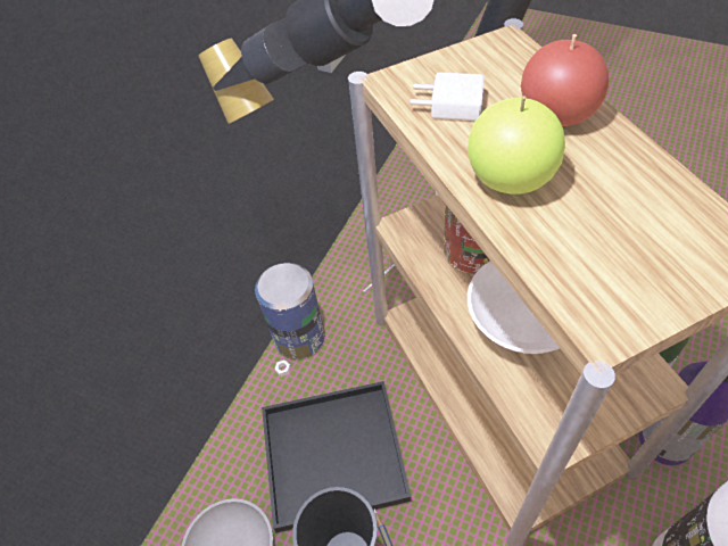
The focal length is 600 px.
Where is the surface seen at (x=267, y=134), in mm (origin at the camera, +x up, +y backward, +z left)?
(558, -2458, 387)

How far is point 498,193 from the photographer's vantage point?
0.409 m

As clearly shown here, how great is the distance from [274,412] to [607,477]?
381 mm

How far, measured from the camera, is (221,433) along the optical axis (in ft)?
2.364

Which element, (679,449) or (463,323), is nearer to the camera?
(463,323)

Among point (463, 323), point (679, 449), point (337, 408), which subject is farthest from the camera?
point (337, 408)

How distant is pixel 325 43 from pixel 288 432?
43.6cm

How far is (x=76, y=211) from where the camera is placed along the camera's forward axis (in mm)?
2276

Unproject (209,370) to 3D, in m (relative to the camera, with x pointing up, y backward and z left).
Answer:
(-0.291, -1.830, 0.461)

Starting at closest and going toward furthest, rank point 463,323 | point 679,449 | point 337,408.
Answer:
point 463,323, point 679,449, point 337,408

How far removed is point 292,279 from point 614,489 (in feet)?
1.387

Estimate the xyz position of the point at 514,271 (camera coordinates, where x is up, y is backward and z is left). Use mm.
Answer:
(1, -371, -93)

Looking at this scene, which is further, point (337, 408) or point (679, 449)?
point (337, 408)

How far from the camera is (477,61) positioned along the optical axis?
0.500 meters

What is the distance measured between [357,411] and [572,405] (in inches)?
15.79

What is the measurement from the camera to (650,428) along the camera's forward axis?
643mm

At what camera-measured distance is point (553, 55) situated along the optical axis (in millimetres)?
408

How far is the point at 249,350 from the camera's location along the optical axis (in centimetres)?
185.9

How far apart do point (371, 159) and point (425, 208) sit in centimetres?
10.9

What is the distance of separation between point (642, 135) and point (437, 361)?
384 mm

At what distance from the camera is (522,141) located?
0.363 metres

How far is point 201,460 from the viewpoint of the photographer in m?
0.703
